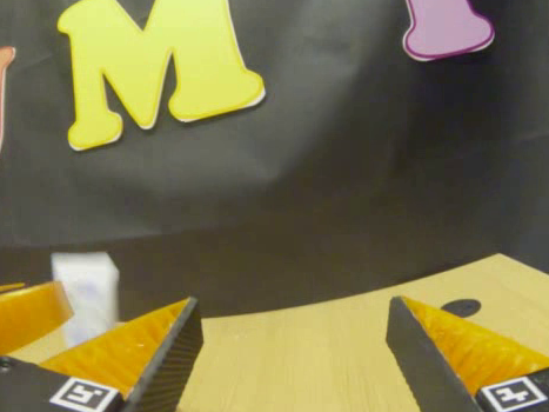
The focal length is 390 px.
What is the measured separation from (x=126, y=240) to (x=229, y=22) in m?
0.419

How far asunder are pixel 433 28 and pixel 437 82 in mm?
90

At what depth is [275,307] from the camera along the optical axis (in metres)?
0.567

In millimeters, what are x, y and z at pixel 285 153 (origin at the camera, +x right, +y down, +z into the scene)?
(15, -82, 520)

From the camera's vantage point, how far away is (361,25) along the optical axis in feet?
1.535

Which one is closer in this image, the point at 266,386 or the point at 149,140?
the point at 266,386

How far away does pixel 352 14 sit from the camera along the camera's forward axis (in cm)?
46.8

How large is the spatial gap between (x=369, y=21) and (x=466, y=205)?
1.111 feet

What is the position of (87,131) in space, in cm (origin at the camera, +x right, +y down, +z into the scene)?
(-31.7, -12.9, 56.7)

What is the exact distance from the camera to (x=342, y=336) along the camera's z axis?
1.449ft

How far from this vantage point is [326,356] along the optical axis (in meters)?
0.405

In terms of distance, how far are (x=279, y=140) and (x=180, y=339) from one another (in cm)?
42.4

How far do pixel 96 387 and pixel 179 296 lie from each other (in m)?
0.521

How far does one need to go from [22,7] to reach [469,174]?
92.6 cm

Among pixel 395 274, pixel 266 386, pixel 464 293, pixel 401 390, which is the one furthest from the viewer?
pixel 395 274

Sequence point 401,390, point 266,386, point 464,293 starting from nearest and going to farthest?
point 401,390 → point 266,386 → point 464,293

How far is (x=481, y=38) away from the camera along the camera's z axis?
43.0cm

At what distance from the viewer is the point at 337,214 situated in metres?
0.529

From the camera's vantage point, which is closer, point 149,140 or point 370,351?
point 370,351

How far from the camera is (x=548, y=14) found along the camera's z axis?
0.401 m

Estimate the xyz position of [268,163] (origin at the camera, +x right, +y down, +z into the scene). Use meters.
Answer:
(-0.008, -0.068, 0.525)

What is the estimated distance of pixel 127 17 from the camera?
0.538 metres

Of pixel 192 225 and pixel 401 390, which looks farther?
pixel 192 225
